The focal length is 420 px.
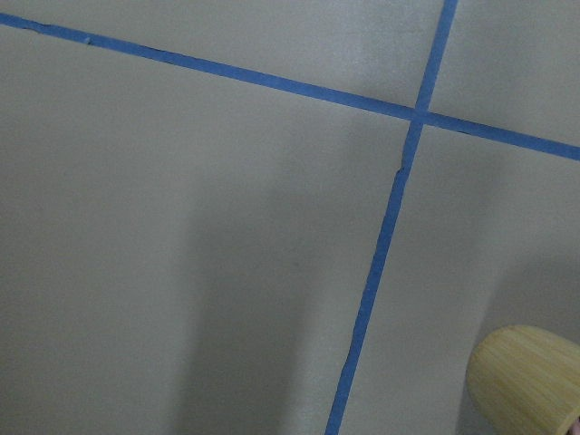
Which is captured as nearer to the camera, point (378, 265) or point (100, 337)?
point (378, 265)

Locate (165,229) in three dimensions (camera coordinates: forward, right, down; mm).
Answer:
(354, -106, 11)

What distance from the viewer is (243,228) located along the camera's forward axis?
34.7cm

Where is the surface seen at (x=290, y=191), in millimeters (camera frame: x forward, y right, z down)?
(344, -1, -20)

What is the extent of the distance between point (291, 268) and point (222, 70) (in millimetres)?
175

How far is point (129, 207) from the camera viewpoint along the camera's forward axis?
35.8 centimetres

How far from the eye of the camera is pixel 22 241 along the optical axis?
366 mm

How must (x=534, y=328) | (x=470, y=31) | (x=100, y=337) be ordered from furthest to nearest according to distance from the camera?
(x=100, y=337)
(x=470, y=31)
(x=534, y=328)

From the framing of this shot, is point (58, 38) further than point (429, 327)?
Yes

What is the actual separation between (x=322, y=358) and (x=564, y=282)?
0.196m

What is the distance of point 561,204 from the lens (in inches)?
12.69

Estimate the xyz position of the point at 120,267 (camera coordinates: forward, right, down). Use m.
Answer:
(0.357, -0.146, 0.044)

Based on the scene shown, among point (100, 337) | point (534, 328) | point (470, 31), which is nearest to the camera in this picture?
point (534, 328)

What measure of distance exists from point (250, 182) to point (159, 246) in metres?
0.095

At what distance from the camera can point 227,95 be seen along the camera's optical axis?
35.1cm

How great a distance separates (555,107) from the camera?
0.325 metres

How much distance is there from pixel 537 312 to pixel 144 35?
392mm

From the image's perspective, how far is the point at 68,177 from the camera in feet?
1.193

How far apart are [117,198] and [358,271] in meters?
0.212

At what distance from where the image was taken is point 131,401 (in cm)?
35.3

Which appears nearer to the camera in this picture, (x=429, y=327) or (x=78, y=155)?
(x=429, y=327)

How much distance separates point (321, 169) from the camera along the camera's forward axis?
34.2cm

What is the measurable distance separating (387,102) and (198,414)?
0.982 ft
